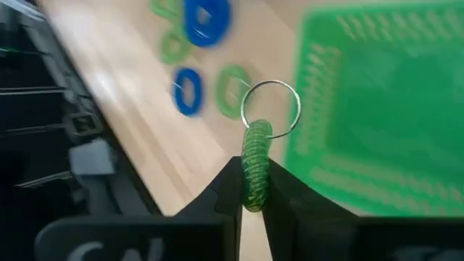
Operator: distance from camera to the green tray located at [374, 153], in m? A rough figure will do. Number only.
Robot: 0.18
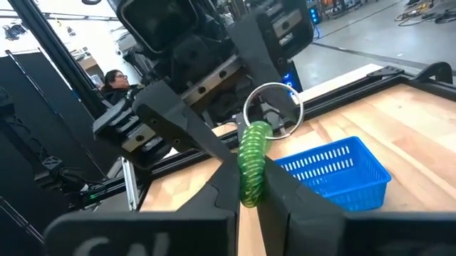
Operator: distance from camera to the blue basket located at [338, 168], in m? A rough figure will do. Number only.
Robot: 0.41
